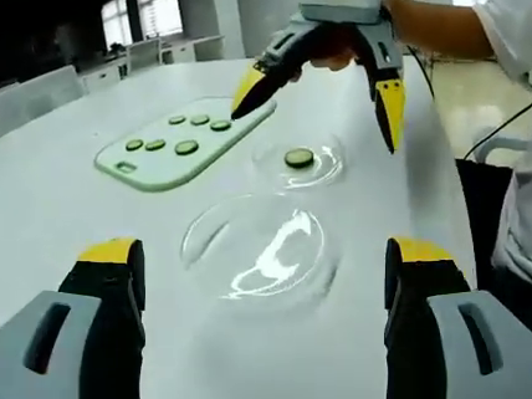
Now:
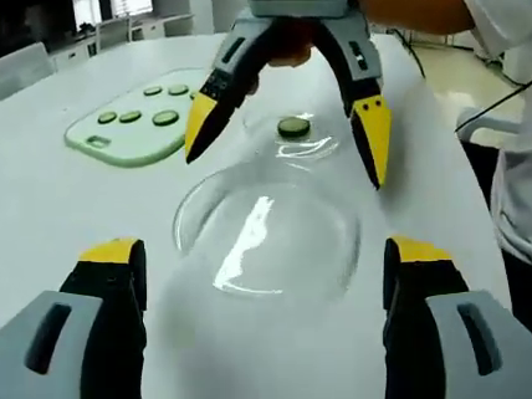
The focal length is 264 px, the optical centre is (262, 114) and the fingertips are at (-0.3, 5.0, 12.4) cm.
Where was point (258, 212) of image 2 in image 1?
[257, 234]
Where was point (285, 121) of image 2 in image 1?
[291, 152]
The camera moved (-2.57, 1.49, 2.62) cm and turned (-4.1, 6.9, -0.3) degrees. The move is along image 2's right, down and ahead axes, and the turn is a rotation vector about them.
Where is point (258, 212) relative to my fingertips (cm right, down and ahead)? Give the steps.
Same point in image 1: (257, 234)
Lens distortion: small
With the camera's turn undone = (257, 234) rotated by (4.1, -6.9, 0.3) degrees = (225, 213)
Disparity in x = 225 - 258 = -33 px
Pixels from centre = 225 - 262 = -37 px
Depth = (focal length · move right - pixels from centre · move ahead) / disparity = (264 · (-2.57) - (-37) · 2.62) / (-33) = (-678.48 - (-96.94)) / (-33) = -581.54 / (-33) = 17.6 cm
Right of the camera ≈ -0.3 cm
Down from the camera ≈ 6.9 cm
Offset = (right, down, depth) - fingertips = (-0.3, 6.9, 17.6) - (-0.3, 5.0, 12.4) = (0.0, 1.9, 5.2) cm
Would closing now pinch that exact spot? no
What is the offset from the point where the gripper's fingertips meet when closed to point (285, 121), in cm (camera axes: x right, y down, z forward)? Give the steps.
Same point in image 1: (291, 152)
Lens distortion: small
With the camera's turn undone = (291, 152) rotated by (4.1, -6.9, 0.3) degrees = (259, 133)
Disparity in x = 259 - 285 = -26 px
Pixels from centre = 259 - 262 = -3 px
Depth = (focal length · move right - pixels from centre · move ahead) / disparity = (264 · (-2.57) - (-3) · 2.62) / (-26) = (-678.48 - (-7.86)) / (-26) = -670.62 / (-26) = 25.8 cm
Right of the camera = (x - centre x) · depth / focal length = (285 - 262) · 25.8 / 264 = 2.2 cm
Down from the camera = (y - centre y) · depth / focal length = (121 - 114) · 25.8 / 264 = 0.7 cm
Offset = (right, down, depth) - fingertips = (2.2, 0.7, 25.8) - (-0.3, 5.0, 12.4) = (2.5, -4.3, 13.4) cm
Would closing now pinch that exact spot? no
